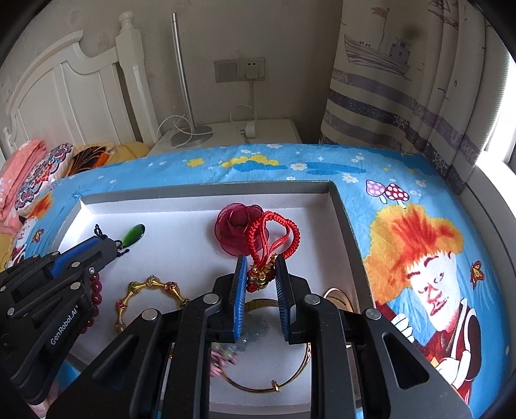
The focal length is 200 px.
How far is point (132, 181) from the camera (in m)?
0.224
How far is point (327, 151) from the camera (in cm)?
25.8
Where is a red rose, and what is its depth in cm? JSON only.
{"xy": [235, 219], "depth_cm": 15.2}
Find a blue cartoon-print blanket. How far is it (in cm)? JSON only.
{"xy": [412, 284], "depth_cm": 12.5}
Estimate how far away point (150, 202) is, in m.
0.181
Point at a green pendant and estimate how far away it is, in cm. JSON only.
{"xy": [137, 231], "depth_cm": 16.5}
